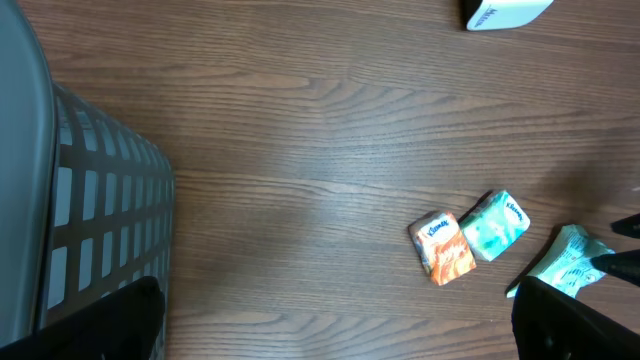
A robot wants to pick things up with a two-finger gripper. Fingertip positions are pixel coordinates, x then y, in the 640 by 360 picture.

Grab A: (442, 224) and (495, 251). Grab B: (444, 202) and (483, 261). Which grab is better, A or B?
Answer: B

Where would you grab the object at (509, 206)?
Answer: [[457, 209], [481, 267]]

